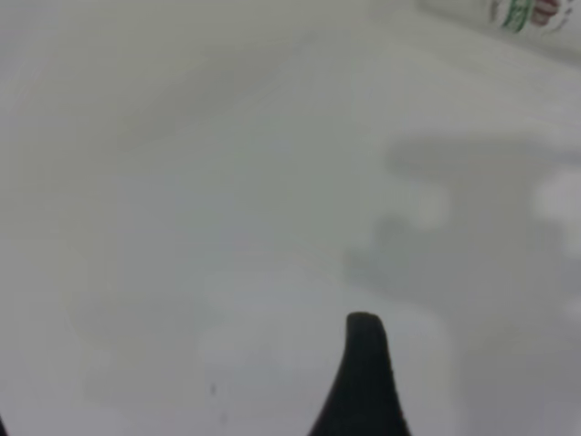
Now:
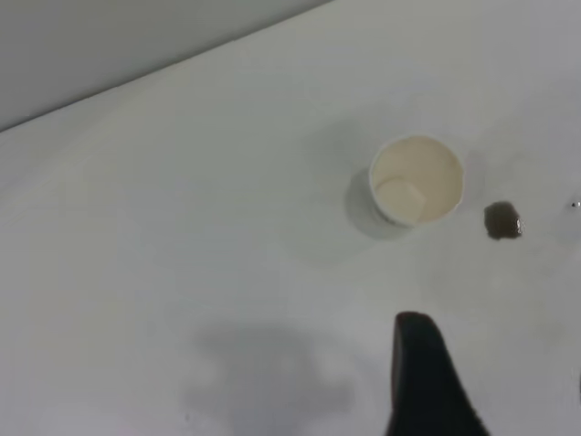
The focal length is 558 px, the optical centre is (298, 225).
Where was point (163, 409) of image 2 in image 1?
[185, 383]
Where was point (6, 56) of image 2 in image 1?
out of view
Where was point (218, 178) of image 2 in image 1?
[219, 54]
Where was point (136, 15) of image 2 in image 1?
out of view
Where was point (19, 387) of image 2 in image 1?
[27, 349]
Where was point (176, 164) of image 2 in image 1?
[160, 40]
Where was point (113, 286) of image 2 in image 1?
[106, 224]
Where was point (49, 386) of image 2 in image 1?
[57, 349]
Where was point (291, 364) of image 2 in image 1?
[345, 329]
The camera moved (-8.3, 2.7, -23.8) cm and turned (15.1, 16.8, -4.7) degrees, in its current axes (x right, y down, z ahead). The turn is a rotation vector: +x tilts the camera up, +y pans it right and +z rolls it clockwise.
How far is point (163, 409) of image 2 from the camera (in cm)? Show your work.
Match in image 1: (185, 383)
Lens distortion: small
Without the rotation = (185, 383) rotated by (-15.1, -16.8, 4.7) degrees = (-55, 573)
Disparity in x = -55 - 163 = -218 px
Pixels from centre = -55 - 298 = -353 px
Depth = (focal length * move right - pixels from centre * move ahead) / disparity = (558 * (-8.3) - (-353) * (-23.8)) / (-218) = (-4631.4 - 8401.4) / (-218) = -13032.8 / (-218) = 59.8 cm
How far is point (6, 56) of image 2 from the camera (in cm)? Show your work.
Match in image 1: out of view, so can't triangulate
Estimated depth ~ 54.7 cm
